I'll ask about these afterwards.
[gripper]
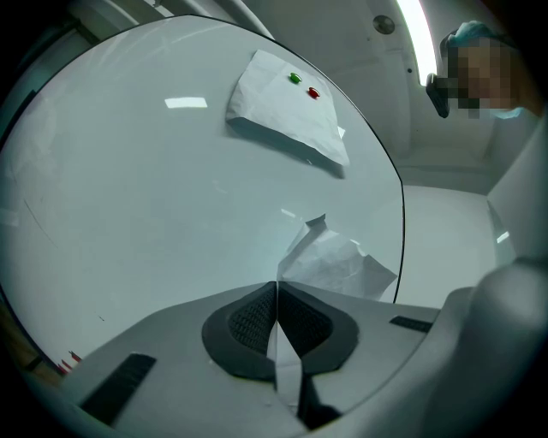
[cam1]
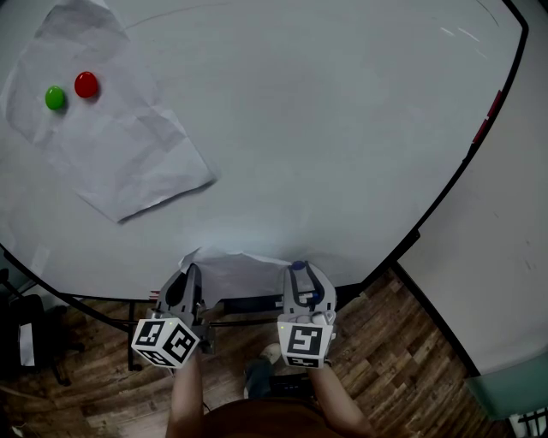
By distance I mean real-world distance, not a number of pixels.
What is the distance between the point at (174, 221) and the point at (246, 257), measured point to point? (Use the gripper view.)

6.9 cm or so.

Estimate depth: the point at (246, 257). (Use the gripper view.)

Its depth is about 11.3 cm.

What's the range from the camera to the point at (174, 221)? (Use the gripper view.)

Estimated at 8.8 cm.

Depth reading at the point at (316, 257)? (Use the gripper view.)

Looks like 12.6 cm.

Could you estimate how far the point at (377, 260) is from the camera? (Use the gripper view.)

About 23.6 cm.

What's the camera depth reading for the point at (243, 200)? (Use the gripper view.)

Approximately 11.9 cm.

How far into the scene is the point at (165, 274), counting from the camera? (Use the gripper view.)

7.9 cm from the camera.

